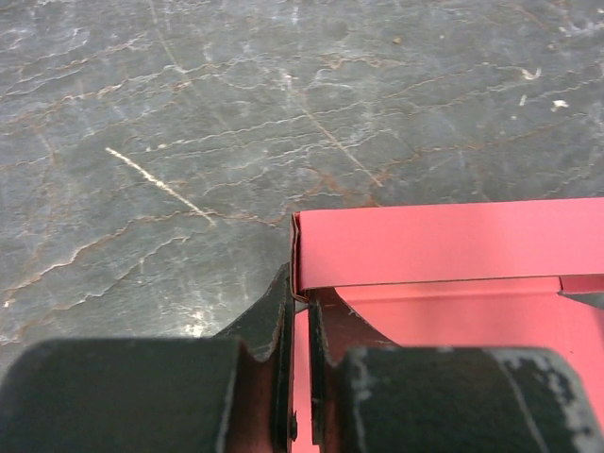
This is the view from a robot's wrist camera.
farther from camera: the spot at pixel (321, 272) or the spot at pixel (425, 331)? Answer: the spot at pixel (425, 331)
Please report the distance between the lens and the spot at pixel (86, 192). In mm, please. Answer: Roughly 185 millimetres.
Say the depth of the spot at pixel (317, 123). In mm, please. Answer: I'd estimate 201 millimetres.
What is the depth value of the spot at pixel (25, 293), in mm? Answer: 173 millimetres.
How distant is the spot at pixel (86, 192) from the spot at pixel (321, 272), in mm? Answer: roughly 145 millimetres
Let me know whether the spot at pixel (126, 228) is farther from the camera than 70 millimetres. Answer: Yes.
